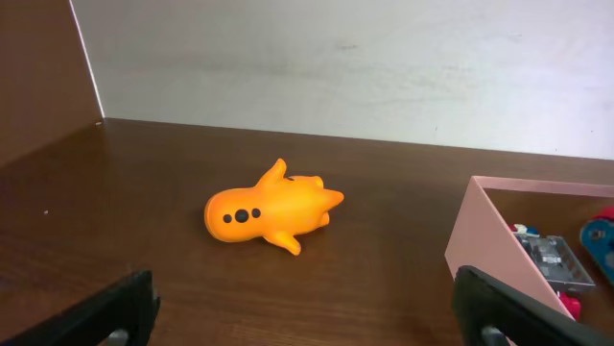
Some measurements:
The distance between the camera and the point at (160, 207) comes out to 40.4 centimeters.
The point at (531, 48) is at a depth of 49.9 centimeters.
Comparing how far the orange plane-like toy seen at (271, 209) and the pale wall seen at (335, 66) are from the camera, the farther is the pale wall.
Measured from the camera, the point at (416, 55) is 52.8 centimeters away.
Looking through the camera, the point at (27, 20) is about 52.0 centimeters away.
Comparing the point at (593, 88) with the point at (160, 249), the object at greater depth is the point at (593, 88).
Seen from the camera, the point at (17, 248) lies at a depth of 33.1 centimeters.
